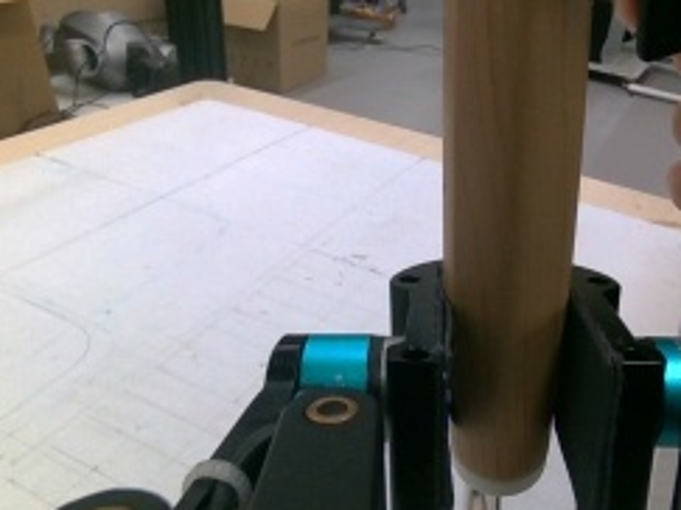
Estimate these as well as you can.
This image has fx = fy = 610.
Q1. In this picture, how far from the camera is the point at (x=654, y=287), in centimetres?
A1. 39.3 cm, roughly.

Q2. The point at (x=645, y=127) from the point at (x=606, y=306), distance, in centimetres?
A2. They're about 284.6 cm apart.

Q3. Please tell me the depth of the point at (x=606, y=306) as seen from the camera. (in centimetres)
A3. Roughly 8.8 cm.

